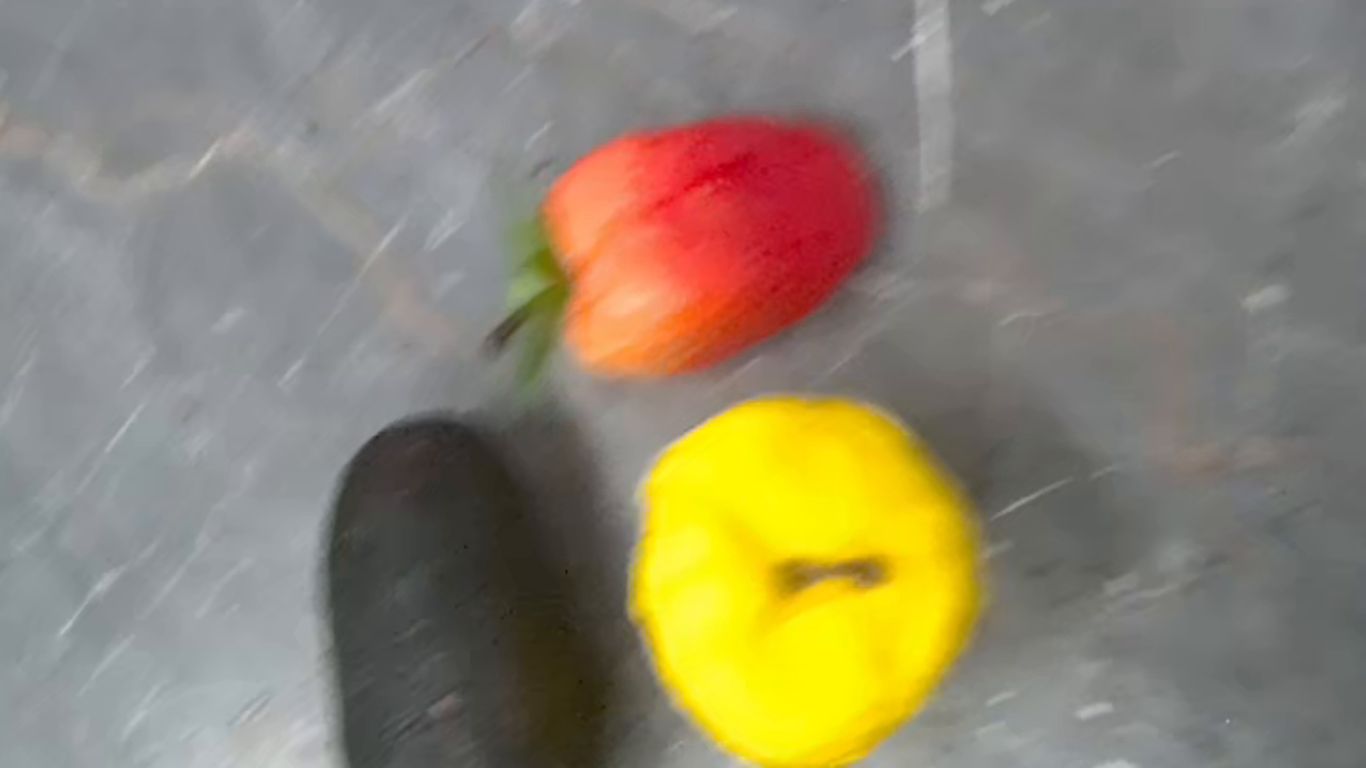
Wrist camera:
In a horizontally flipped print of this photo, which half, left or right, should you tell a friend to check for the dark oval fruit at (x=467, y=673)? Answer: Right
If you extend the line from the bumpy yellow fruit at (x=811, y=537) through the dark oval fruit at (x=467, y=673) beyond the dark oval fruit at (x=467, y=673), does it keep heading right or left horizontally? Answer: Left
